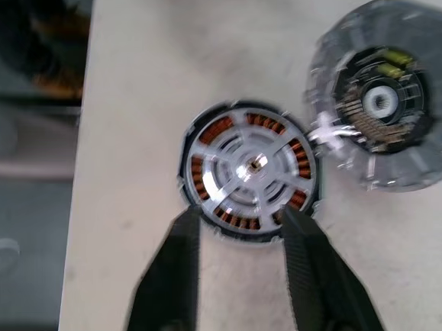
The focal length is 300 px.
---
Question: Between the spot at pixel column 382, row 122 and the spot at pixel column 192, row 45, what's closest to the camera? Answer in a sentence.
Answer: When the spot at pixel column 382, row 122 and the spot at pixel column 192, row 45 are compared by distance to the camera, the closer is the spot at pixel column 382, row 122.

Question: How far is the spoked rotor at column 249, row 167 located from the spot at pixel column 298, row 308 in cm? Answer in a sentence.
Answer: As the crow flies, the spoked rotor at column 249, row 167 to the spot at pixel column 298, row 308 is 11.3 centimeters.

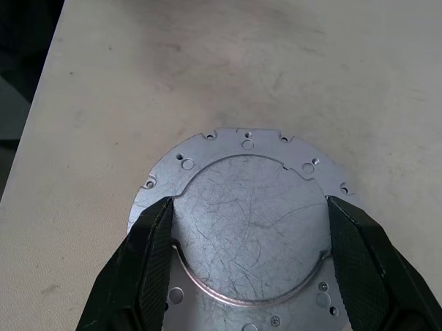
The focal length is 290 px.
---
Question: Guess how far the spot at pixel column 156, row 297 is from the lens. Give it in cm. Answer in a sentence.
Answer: Measured from the camera, the spot at pixel column 156, row 297 is 7.6 centimeters away.

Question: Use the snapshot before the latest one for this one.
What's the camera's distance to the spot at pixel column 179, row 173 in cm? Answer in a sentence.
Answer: The spot at pixel column 179, row 173 is at a depth of 18.1 centimeters.

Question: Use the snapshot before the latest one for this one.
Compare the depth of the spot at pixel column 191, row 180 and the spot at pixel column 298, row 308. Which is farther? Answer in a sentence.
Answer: When the spot at pixel column 191, row 180 and the spot at pixel column 298, row 308 are compared by camera distance, the farther is the spot at pixel column 191, row 180.

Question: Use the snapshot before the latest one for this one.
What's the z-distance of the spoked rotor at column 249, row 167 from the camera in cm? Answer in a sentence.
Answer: Along the camera's viewing axis, the spoked rotor at column 249, row 167 is 18.4 centimeters out.

